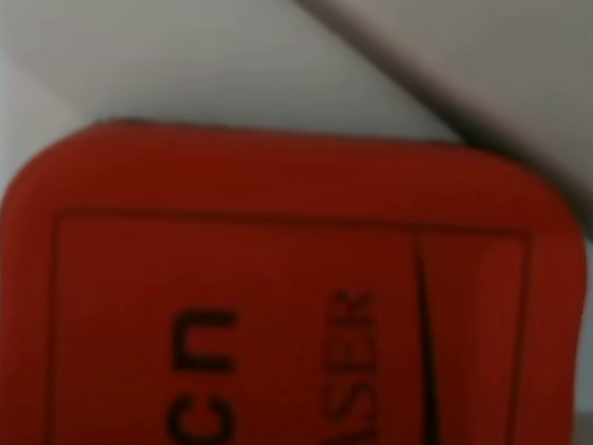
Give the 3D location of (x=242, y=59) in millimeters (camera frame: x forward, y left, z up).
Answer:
(116, 6, 18)

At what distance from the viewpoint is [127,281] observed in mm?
95

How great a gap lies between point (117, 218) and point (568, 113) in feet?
0.18

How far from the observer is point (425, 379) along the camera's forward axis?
0.10m

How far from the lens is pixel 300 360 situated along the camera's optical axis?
0.10 meters

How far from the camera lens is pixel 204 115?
4.61 inches

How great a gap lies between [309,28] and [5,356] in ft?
0.16

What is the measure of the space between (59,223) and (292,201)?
0.02 m

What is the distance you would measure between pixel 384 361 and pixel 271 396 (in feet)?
0.04

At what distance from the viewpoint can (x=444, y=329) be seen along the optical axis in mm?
98

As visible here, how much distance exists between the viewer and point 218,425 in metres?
0.10

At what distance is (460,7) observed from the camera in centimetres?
11.6

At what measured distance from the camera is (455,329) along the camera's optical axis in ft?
0.32

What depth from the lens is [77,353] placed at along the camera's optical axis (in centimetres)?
9.5

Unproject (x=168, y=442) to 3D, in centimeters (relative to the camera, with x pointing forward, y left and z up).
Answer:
(9.6, 1.2, -2.0)

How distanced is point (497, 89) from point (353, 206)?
0.03 m

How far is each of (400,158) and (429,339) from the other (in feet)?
0.06

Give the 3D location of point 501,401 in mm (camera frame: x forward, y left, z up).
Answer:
(99, -19, -17)
